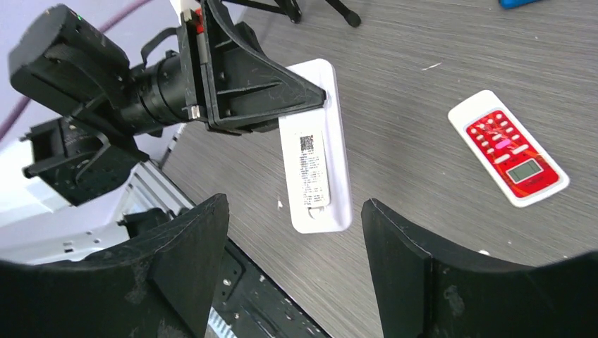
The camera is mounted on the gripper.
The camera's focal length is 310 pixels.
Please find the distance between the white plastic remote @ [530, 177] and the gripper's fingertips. The Euclidean distance from the gripper fingertips to the white plastic remote @ [530, 177] is 28.4 cm.
